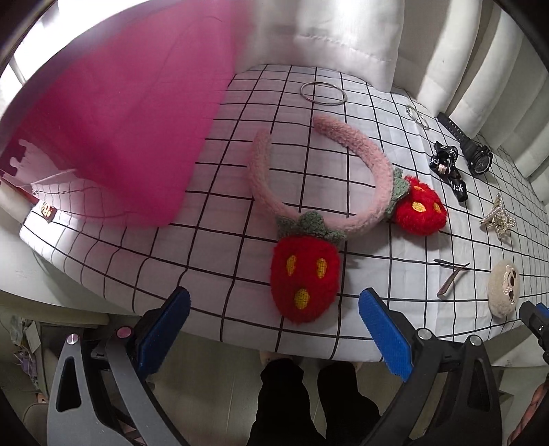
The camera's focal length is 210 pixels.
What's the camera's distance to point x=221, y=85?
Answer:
~9.8 inches
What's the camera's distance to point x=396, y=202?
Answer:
~6.6 inches
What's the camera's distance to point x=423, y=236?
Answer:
~7.3 inches
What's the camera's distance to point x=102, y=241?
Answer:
~7.5 inches
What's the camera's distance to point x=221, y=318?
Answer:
~6.2 inches
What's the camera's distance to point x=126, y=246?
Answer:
~7.4 inches
